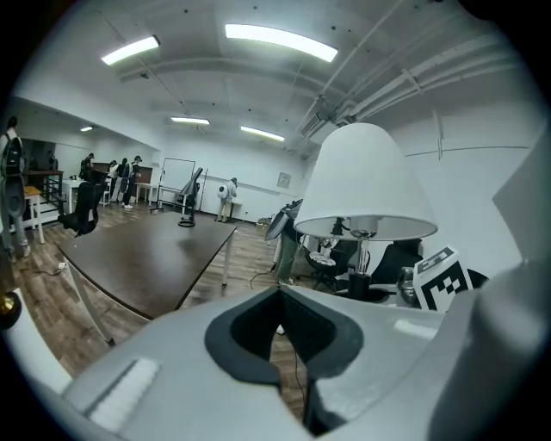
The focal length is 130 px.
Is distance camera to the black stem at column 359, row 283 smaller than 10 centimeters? No
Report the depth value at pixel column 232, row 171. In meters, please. 4.143 meters
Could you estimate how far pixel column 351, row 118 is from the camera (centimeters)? 177.3 centimeters
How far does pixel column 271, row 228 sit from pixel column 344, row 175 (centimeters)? 153.5 centimeters
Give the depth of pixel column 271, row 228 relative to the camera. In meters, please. 1.666 meters
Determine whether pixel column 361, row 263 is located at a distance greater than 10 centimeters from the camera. Yes
